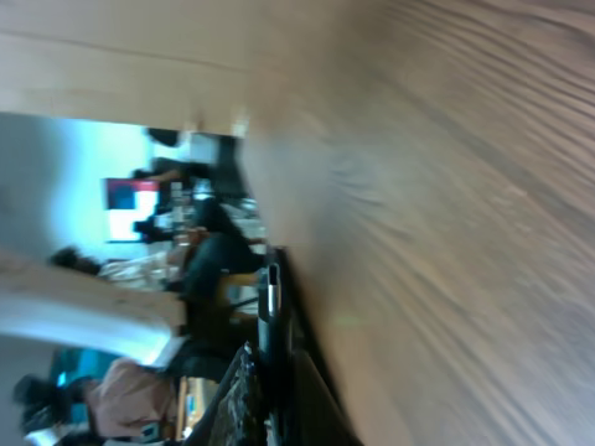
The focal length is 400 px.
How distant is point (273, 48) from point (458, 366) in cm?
59.2

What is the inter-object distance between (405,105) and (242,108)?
57.5 centimetres

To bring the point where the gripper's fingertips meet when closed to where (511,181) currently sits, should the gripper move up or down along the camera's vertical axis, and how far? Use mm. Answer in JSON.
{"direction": "up", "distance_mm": 57}

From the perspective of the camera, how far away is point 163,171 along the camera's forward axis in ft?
8.00

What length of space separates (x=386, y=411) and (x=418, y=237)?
0.15 m

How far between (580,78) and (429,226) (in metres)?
0.13

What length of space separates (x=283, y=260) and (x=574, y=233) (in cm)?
43.4

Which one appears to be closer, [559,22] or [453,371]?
[559,22]

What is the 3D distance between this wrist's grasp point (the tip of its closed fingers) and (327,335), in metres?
0.36

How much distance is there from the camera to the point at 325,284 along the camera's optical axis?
17.94 inches

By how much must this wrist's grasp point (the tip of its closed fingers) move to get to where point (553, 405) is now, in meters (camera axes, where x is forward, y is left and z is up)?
(0.103, -0.127, -0.054)

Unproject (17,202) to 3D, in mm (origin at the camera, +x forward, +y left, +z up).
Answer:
(2978, 2132, 156)

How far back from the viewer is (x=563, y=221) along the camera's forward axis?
196 millimetres

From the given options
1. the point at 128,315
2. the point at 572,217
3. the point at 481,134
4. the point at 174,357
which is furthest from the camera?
the point at 174,357

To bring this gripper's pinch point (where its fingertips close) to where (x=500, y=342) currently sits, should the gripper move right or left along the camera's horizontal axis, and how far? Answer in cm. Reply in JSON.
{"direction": "right", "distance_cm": 11.7}

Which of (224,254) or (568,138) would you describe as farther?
(224,254)

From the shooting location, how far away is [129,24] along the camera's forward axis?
68.8 cm

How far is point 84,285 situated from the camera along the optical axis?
365mm

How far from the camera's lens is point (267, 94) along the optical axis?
71.0cm

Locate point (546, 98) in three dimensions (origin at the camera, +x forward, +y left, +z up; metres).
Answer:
(0.206, -0.126, 0.063)

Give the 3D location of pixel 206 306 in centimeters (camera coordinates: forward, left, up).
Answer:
(42.9, 9.8, -9.0)

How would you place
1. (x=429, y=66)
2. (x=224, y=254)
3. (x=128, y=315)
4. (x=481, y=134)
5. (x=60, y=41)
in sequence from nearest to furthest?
(x=481, y=134), (x=429, y=66), (x=128, y=315), (x=60, y=41), (x=224, y=254)

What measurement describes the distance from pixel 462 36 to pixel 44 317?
395mm

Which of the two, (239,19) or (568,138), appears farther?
(239,19)

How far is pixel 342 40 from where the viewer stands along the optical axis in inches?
16.87

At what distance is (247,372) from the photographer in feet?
0.26

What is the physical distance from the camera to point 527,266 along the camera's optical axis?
21.4 cm
